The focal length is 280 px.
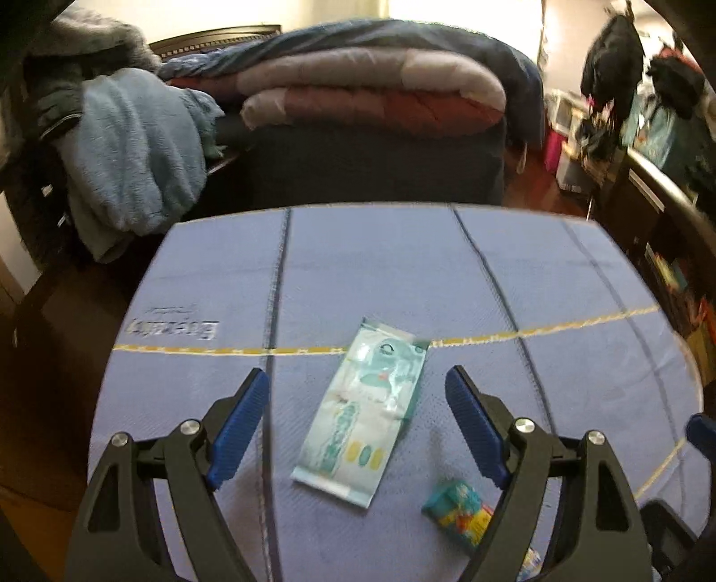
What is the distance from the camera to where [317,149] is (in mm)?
499

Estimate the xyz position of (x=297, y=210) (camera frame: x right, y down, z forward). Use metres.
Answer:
(-0.060, -0.085, 0.254)

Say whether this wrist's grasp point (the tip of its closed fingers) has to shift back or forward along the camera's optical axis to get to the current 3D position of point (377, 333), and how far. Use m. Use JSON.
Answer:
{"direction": "forward", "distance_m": 0.024}

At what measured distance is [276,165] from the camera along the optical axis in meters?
0.56

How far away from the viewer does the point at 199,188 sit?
43.0cm

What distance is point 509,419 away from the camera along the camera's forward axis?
0.07 meters

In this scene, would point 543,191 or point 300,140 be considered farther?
point 543,191

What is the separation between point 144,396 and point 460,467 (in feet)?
0.63

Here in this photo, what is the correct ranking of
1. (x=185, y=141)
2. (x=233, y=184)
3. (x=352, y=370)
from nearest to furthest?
1. (x=352, y=370)
2. (x=185, y=141)
3. (x=233, y=184)

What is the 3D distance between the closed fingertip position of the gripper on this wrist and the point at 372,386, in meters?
0.01

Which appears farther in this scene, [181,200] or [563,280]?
[181,200]

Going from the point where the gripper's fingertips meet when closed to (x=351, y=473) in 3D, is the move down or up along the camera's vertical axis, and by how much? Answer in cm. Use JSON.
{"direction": "down", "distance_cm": 4.4}

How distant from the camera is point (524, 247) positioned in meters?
0.23

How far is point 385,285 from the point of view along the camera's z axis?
0.19 m

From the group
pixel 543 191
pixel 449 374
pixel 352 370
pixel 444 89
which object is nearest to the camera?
pixel 449 374

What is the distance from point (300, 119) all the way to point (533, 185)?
173.7 cm

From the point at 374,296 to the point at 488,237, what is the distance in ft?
0.44

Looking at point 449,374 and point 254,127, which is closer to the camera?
point 449,374

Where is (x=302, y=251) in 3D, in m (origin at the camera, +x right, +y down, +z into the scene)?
(-0.045, -0.036, 0.214)

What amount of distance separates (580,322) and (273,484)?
0.809 feet

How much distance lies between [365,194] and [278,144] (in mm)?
232

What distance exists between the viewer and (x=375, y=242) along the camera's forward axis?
0.22 m

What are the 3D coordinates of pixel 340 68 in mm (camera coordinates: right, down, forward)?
(-34, -413, 369)

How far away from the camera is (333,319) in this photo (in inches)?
6.83

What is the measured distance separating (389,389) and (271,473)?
0.07 meters

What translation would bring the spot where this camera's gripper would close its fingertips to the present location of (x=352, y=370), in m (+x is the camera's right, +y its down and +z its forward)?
(-0.003, 0.002, 0.007)

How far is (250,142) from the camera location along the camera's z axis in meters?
0.54
